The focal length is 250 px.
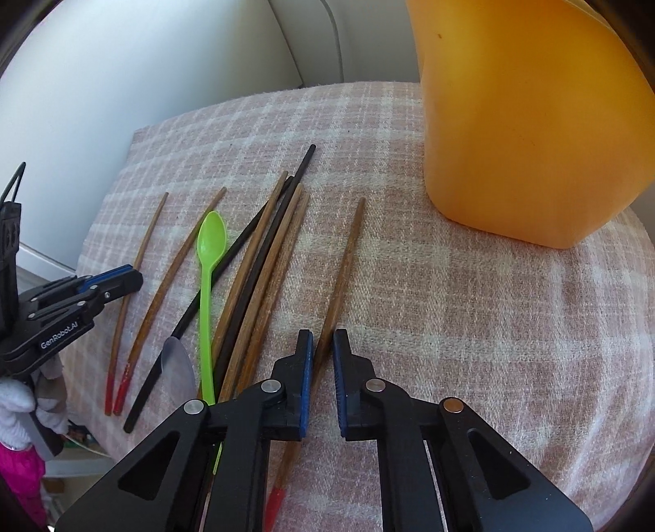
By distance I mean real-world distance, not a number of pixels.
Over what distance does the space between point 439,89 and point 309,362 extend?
0.373 ft

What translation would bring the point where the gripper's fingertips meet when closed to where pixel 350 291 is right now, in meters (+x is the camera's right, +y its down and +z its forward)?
(0.013, -0.027, 0.001)

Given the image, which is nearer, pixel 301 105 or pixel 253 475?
pixel 253 475

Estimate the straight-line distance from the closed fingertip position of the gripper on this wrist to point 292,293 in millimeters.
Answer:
32

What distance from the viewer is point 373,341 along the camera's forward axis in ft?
0.389

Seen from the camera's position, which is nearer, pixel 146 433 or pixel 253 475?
pixel 253 475

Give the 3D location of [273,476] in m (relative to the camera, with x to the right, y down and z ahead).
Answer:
(-0.027, 0.111, 0.102)

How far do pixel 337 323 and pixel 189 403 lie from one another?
0.080 m

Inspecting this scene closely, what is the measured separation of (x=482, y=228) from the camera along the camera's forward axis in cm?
11.8

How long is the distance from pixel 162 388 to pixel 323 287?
0.134m

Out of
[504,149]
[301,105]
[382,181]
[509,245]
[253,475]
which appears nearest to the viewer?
[253,475]

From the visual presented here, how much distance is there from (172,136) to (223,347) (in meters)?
0.278

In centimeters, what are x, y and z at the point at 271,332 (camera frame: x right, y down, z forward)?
(-2.8, 3.3, 13.3)

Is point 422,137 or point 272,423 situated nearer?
point 272,423

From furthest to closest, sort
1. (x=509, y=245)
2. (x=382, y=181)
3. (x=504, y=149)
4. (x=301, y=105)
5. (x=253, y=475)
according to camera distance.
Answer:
(x=301, y=105) → (x=382, y=181) → (x=509, y=245) → (x=504, y=149) → (x=253, y=475)

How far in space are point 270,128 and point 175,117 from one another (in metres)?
0.198

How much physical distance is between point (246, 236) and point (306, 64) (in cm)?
44.2

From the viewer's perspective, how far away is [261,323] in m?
0.133

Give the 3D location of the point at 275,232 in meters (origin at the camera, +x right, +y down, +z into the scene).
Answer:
(-0.029, -0.024, 0.152)

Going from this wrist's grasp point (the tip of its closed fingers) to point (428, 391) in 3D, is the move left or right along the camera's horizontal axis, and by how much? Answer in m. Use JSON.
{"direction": "right", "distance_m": 0.049}

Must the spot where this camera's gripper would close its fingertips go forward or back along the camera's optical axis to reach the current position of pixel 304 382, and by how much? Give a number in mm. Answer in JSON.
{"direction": "back", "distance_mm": 47}

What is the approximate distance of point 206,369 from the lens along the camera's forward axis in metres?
0.125

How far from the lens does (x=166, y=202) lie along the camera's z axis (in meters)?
0.199

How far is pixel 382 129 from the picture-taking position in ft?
0.538

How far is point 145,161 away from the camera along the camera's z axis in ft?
0.808

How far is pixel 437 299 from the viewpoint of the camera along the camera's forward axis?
0.384 ft

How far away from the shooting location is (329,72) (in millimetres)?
354
